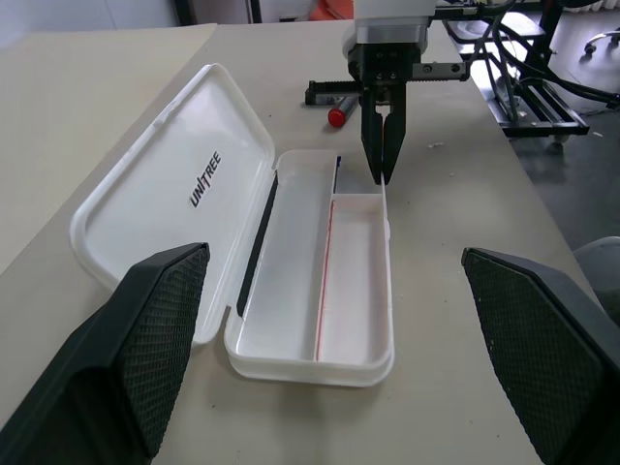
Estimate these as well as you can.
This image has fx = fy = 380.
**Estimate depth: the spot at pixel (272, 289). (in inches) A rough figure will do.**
Its depth is about 10 inches.

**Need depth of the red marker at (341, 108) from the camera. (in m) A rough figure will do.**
0.38 metres, roughly.

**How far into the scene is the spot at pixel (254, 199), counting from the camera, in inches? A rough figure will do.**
Its depth is about 11 inches.

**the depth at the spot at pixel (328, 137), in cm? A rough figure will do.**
That's 37 centimetres.

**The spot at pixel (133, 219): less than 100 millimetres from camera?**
no

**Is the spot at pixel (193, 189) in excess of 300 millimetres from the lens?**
no

